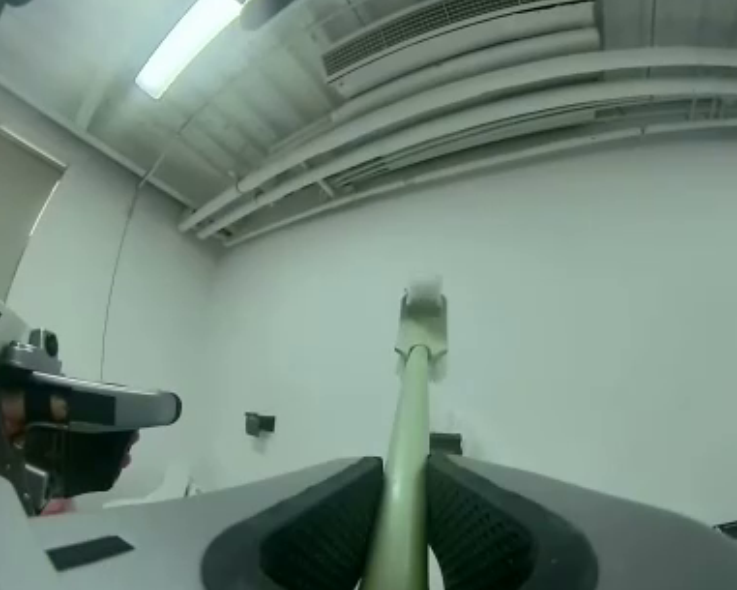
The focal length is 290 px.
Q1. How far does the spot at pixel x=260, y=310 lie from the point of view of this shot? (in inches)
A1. About 86.4 inches

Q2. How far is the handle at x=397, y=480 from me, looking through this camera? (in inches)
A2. About 3.8 inches

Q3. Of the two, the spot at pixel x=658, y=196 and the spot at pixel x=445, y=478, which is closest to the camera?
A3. The spot at pixel x=445, y=478

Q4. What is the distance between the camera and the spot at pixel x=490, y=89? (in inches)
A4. About 45.1 inches

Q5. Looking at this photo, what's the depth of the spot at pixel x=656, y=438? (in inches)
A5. About 27.4 inches

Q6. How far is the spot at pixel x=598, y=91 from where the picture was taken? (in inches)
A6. About 38.6 inches

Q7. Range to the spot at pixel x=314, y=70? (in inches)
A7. About 61.2 inches

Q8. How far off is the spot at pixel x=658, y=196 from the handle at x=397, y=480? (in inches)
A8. About 68.8 inches

